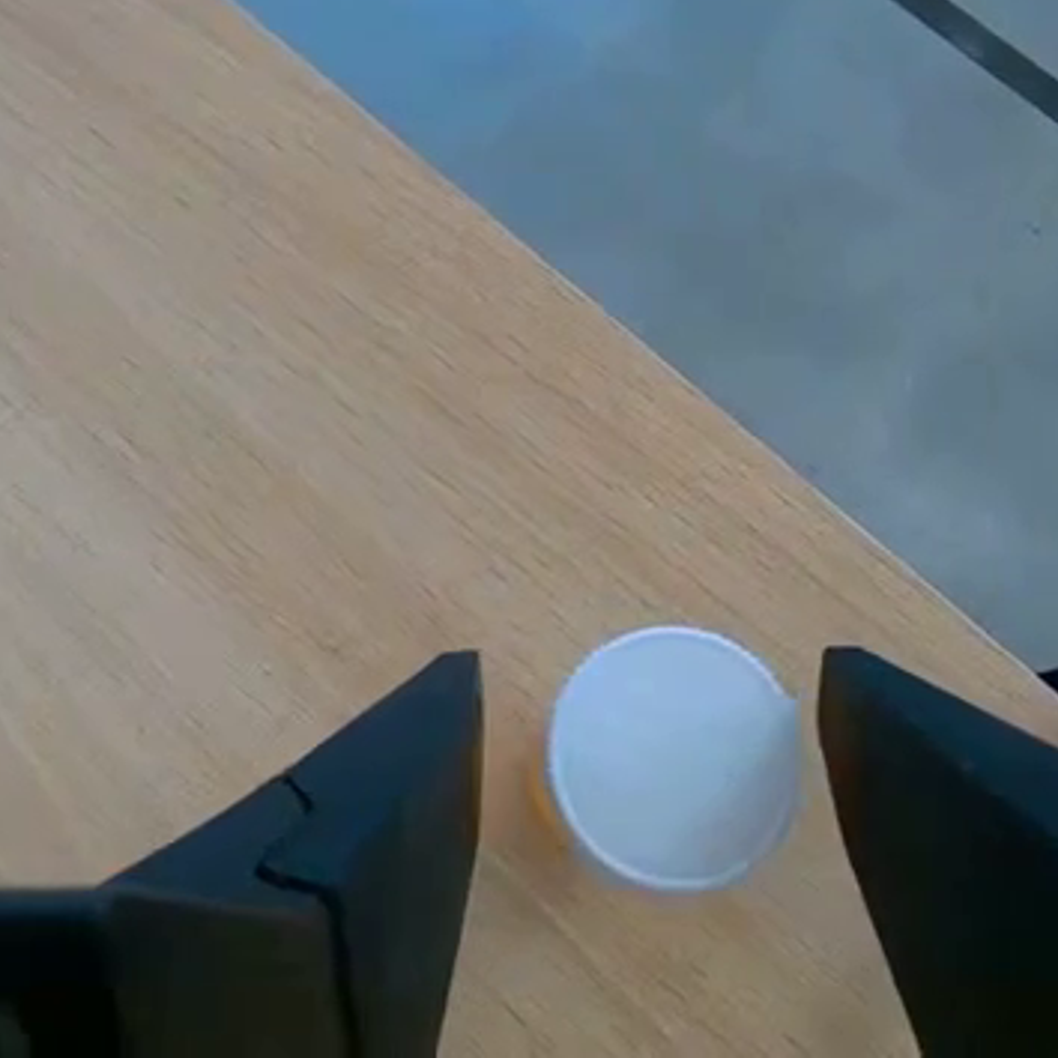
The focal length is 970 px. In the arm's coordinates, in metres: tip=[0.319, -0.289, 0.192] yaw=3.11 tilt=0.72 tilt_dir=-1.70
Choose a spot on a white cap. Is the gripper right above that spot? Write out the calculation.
White cap: pixel (673, 757)
Spot straight below the gripper: (670, 686)
Gap right in the image ~ -0.003 m
Gap up in the image ~ -0.009 m
Image right, in the arm's axes = (cos(yaw), sin(yaw)) = (cos(3.11), sin(3.11)) = (-1.000, 0.032)
Image up, in the arm's axes = (-sin(yaw), cos(yaw)) = (-0.032, -1.000)
Move = gap right * image right + gap up * image up = -0.003 * (-1.000, 0.032) + (-0.009) * (-0.032, -1.000) = (0.003, 0.009) m
New position = tip + move = (0.319, -0.289) + (0.003, 0.009) = (0.322, -0.280) m
Distance to move = sqrt(0.003**2 + 0.009**2) = 0.009 m
Lined up (within 0.02 m)? 0.009 < 0.02, so yes
